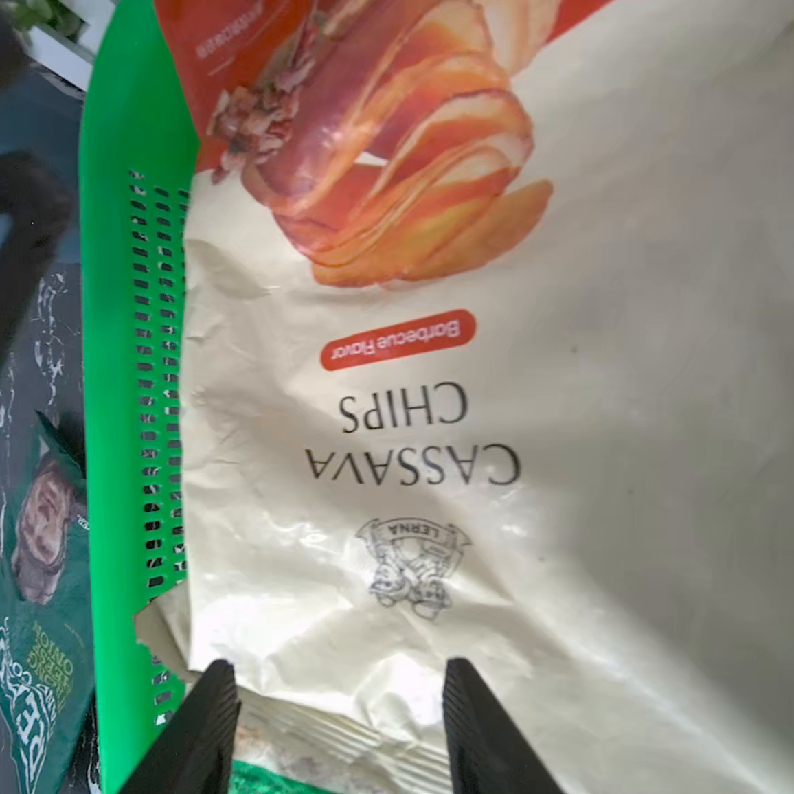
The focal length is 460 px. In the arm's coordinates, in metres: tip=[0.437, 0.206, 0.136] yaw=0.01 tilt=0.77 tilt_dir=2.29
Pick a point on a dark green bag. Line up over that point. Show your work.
Dark green bag: pixel (36, 616)
Spot straight below the gripper: (417, 626)
Gap right in the image ≈ -0.361 m
Gap up in the image ≈ -0.073 m (measured in the arm's xy plane; from this camera angle, the point appears above the landing spot)
Image right, in the arm's axes = (cos(yaw), sin(yaw)) = (cos(0.01), sin(0.01)) = (1.000, 0.010)
Image up, in the arm's axes = (-sin(yaw), cos(yaw)) = (-0.010, 1.000)
Move = gap right × image right + gap up × image up = -0.361 × (1.000, 0.010) + (-0.073) × (-0.010, 1.000) = (-0.360, -0.077) m
Goal = tip + move = (0.437, 0.206) + (-0.360, -0.077) = (0.077, 0.129) m
Distance to move = √((-0.360)² + (-0.077)²) = 0.368 m
Lined up already (within 0.02 m)? 0.368 ≥ 0.02, so no
